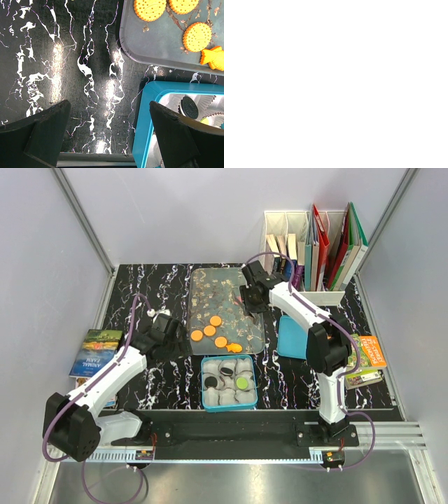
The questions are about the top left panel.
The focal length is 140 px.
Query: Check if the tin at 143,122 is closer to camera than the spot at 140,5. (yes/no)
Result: no
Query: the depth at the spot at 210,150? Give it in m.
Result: 0.060 m
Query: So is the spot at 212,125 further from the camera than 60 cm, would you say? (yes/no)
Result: no
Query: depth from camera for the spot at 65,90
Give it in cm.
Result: 23.6 cm
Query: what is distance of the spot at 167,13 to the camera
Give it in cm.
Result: 21.7 cm
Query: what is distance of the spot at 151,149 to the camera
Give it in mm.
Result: 298 mm
